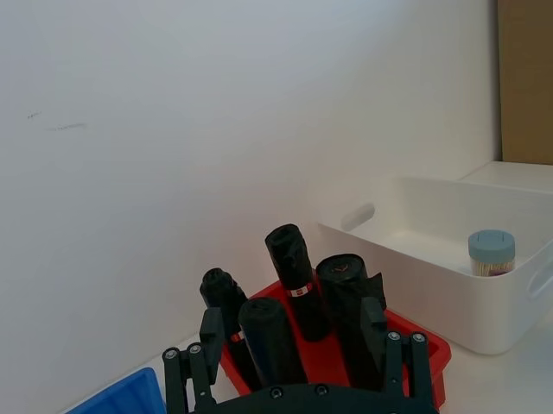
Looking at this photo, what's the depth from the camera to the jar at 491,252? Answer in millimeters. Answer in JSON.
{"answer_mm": 400}
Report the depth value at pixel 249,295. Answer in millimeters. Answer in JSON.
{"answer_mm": 579}
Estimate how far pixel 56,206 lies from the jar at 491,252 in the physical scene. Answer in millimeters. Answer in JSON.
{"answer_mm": 531}
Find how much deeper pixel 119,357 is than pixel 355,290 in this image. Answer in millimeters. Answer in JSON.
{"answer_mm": 202}
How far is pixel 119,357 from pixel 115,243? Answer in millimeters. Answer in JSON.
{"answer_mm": 173}
